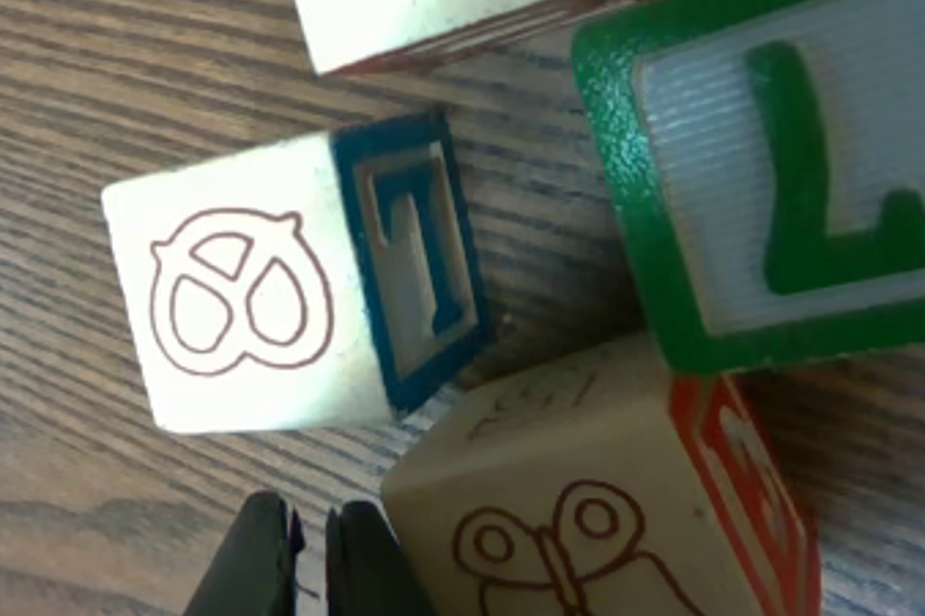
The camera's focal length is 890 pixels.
which farther the blue-faced cube @ (291, 247) or the green-faced cube @ (825, 124) - the blue-faced cube
the blue-faced cube @ (291, 247) real width - 1 inch
